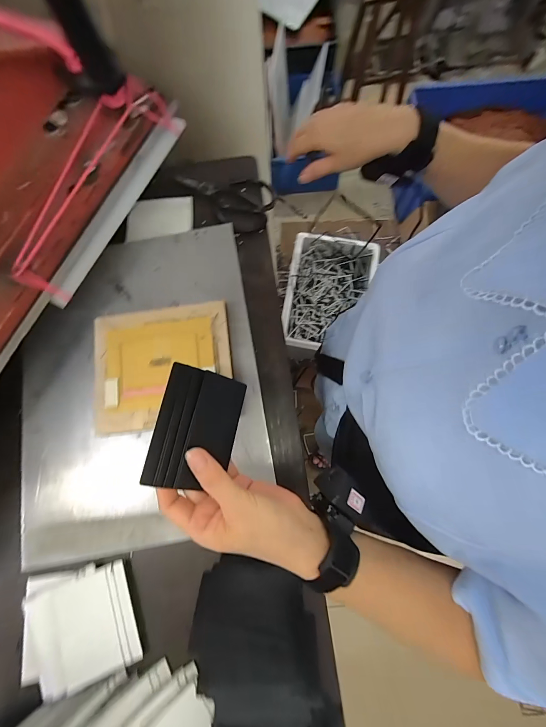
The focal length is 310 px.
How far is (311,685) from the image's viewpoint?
340mm

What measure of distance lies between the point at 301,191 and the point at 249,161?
0.347 metres

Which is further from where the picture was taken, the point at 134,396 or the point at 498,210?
the point at 134,396

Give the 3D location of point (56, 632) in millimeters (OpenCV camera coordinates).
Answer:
(-260, 323, 367)

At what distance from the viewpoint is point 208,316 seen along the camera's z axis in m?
0.410

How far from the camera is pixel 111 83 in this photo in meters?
0.351

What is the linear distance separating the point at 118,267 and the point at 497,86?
7.015 ft

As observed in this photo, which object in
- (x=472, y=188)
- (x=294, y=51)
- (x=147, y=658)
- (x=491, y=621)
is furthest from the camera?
(x=294, y=51)

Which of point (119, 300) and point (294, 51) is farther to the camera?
point (294, 51)

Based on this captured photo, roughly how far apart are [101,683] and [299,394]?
1.042 m

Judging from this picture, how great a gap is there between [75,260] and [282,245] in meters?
1.394

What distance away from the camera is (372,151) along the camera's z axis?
1.211 feet

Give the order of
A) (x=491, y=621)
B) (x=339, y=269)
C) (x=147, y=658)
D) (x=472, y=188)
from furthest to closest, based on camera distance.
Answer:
1. (x=339, y=269)
2. (x=472, y=188)
3. (x=147, y=658)
4. (x=491, y=621)

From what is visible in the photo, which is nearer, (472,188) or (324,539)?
(324,539)

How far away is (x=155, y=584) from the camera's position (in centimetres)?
38.7

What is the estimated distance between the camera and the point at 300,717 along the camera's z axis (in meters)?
0.326

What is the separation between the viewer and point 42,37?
33.2 cm

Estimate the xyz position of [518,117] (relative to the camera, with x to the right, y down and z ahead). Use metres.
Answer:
(1.256, -1.261, 1.562)

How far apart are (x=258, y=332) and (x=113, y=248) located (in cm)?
24.6

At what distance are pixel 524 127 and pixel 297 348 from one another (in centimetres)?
167.2

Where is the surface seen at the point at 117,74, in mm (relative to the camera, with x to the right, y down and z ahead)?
(-177, -329, 348)

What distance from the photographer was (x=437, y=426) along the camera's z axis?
23.8 cm

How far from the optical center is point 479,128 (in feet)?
4.996
